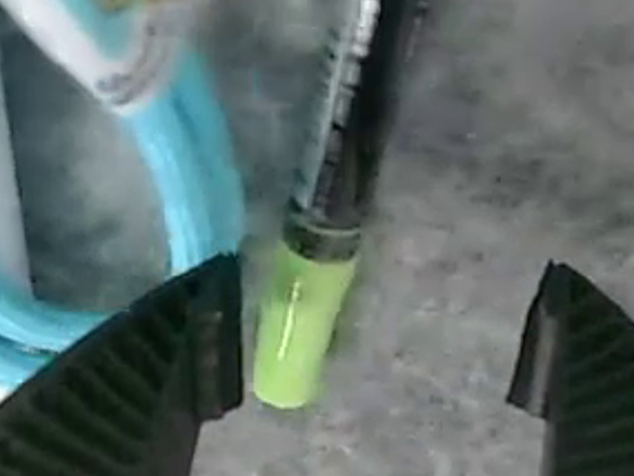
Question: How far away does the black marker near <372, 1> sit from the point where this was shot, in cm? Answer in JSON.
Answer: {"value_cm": 11.2}

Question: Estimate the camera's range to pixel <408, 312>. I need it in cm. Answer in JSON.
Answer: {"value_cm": 14.1}

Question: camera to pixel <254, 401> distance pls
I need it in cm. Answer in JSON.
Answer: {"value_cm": 15.2}

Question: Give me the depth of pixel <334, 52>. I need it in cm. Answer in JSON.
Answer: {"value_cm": 11.9}

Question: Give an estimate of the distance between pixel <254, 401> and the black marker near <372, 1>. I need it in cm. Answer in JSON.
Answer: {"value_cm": 6.6}

